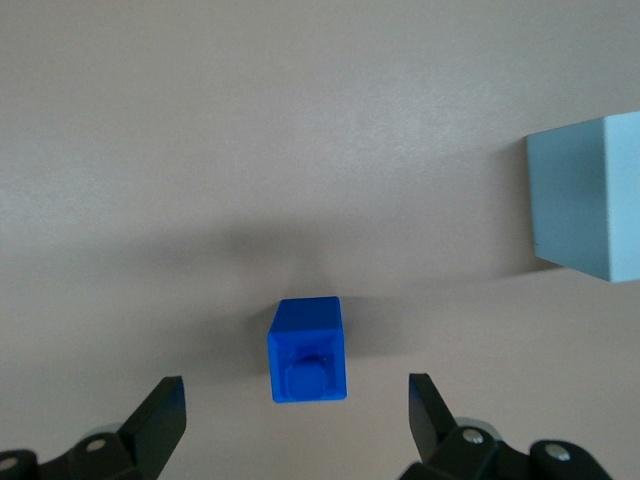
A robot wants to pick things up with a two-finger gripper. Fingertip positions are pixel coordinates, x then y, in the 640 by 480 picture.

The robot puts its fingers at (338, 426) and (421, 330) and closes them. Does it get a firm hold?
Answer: No

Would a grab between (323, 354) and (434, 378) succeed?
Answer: No

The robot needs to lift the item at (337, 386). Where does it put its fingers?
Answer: [[258, 349], [359, 344]]

